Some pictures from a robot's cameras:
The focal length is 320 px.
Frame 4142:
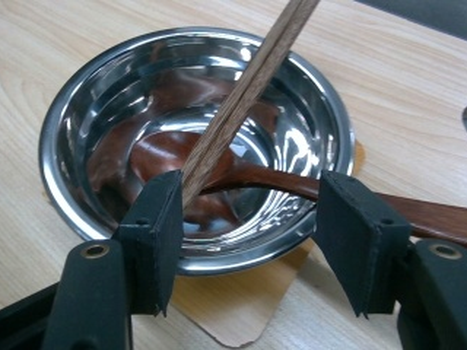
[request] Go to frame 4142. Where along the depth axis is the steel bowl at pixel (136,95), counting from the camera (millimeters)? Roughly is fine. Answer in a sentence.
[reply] The estimated depth of the steel bowl at pixel (136,95) from the camera is 173 mm.
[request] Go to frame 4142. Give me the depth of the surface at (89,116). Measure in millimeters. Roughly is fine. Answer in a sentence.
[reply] The surface at (89,116) lies at roughly 152 mm from the camera.
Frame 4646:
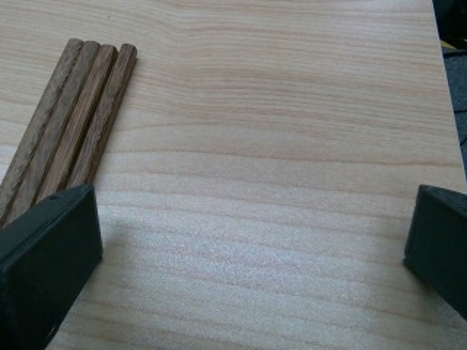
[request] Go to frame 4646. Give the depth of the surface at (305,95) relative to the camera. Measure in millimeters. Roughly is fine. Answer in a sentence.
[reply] Along the camera's viewing axis, the surface at (305,95) is 125 mm out.
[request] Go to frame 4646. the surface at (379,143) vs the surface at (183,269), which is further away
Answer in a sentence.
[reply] Depth comparison of the surface at (379,143) and the surface at (183,269): the farther is the surface at (379,143).
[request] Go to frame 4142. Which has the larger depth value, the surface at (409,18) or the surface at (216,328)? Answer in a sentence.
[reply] From the camera's viewpoint, the farther of the surface at (409,18) and the surface at (216,328) is the surface at (409,18).
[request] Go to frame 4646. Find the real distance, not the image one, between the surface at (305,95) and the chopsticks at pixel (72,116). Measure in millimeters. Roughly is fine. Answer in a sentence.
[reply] The segment joining the surface at (305,95) and the chopsticks at pixel (72,116) has a length of 88 mm.
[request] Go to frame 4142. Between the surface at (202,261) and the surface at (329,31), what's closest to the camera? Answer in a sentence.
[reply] Of the surface at (202,261) and the surface at (329,31), the camera is closer to the surface at (202,261).
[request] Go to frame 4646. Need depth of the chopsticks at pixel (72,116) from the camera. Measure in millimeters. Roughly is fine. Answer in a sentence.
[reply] The distance from the camera to the chopsticks at pixel (72,116) is 111 mm.
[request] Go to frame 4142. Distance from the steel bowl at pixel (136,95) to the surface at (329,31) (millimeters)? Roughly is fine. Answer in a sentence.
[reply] The distance of the surface at (329,31) from the steel bowl at pixel (136,95) is about 176 mm.
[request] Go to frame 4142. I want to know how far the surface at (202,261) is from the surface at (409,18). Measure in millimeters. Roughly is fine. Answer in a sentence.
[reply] Measured point to point, the surface at (202,261) and the surface at (409,18) are 1567 mm apart.
